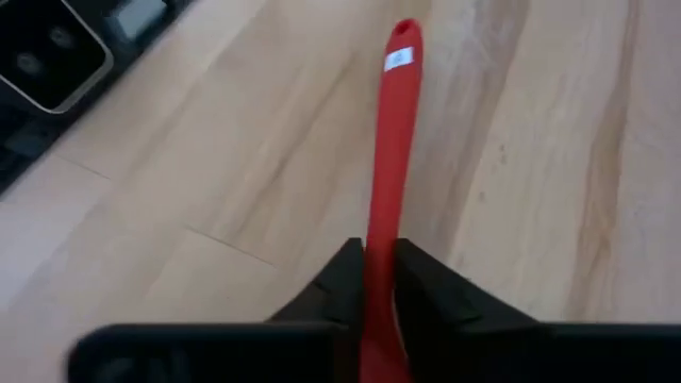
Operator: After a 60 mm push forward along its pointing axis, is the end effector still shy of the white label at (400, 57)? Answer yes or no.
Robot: No.
